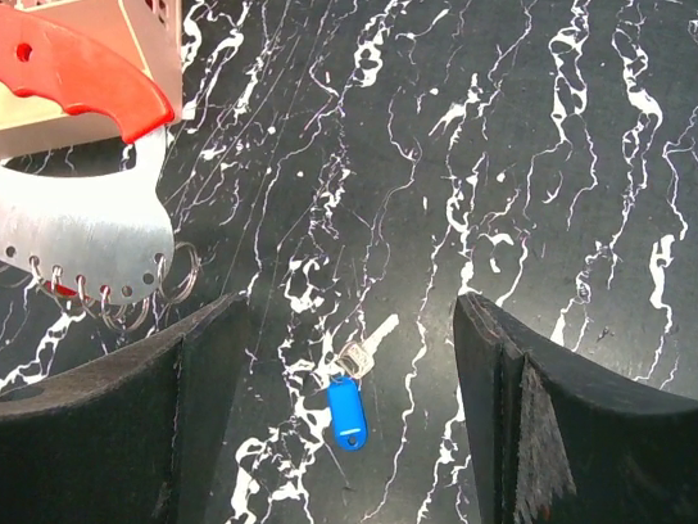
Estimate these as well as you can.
(1) To place the red grip at the blue oblong plastic tag, which direction across the image would it travel, left or right?
Solution: Right
(2) Quick one: in the image, is the red grip down or up from the blue oblong plastic tag?
Solution: Up
(3) Seen from the camera, does the blue oblong plastic tag have to move closer or farther to get over to the red grip?
Solution: Closer
